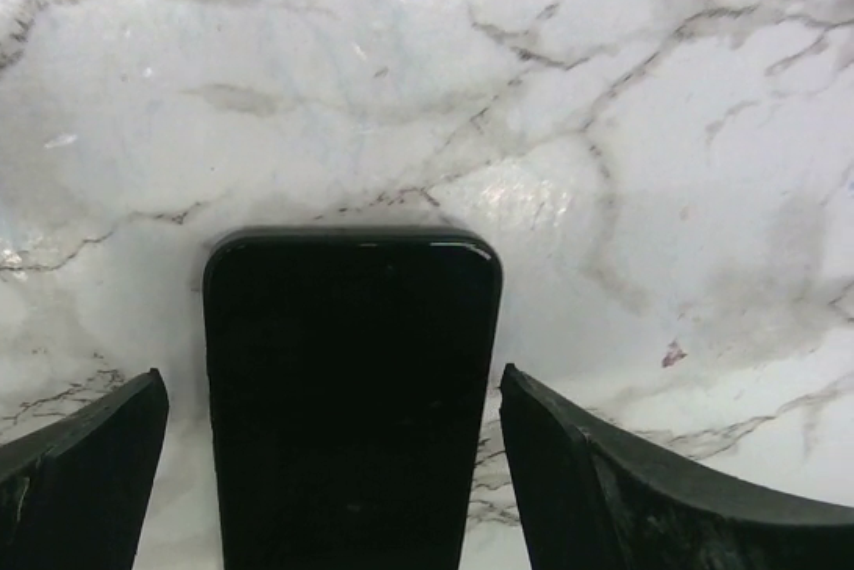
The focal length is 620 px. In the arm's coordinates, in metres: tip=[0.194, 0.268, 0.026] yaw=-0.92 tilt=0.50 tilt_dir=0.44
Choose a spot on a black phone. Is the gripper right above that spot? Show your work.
Black phone: pixel (351, 335)
Where the gripper would land: (330, 375)
Gap right in the image ≈ 0.005 m
Gap up in the image ≈ 0.010 m
Image right, in the arm's axes = (cos(yaw), sin(yaw)) = (cos(-0.92), sin(-0.92)) = (0.606, -0.796)
Image up, in the arm's axes = (-sin(yaw), cos(yaw)) = (0.796, 0.606)
Move = gap right * image right + gap up * image up = 0.005 * (0.606, -0.796) + 0.010 * (0.796, 0.606) = (0.011, 0.002) m
Target = tip + move = (0.194, 0.268) + (0.011, 0.002) = (0.205, 0.270) m
Distance to move = sqrt(0.011^2 + 0.002^2) = 0.011 m
Lined up (within 0.02 m)? 0.011 < 0.02, so yes
